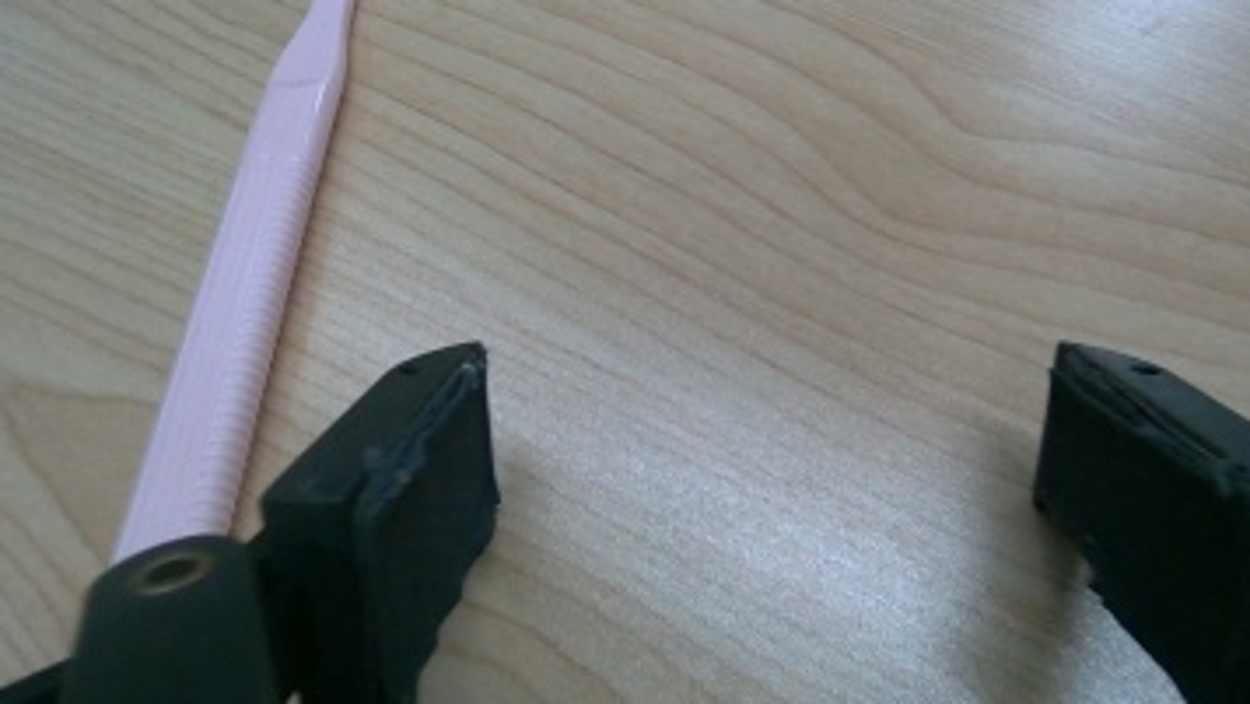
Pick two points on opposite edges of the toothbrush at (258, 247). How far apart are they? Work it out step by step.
True size ≈ 1.4 cm
Opposite edges: (218, 235), (295, 259)
Size in pixels = √((295 - 218)² + (259 - 235)²) = 81 px
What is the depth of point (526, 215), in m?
0.130
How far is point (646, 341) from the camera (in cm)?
11.8
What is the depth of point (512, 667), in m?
0.096
